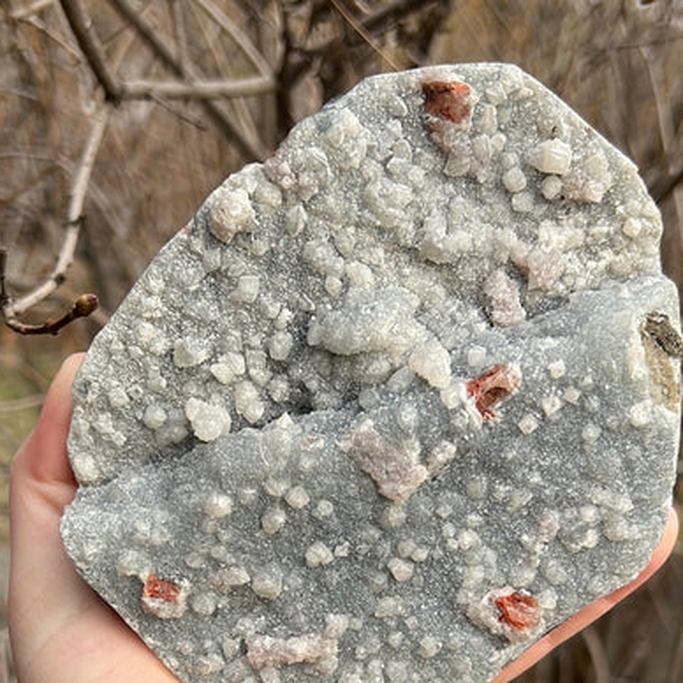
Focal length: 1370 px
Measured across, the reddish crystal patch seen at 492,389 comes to 0.007 metres.
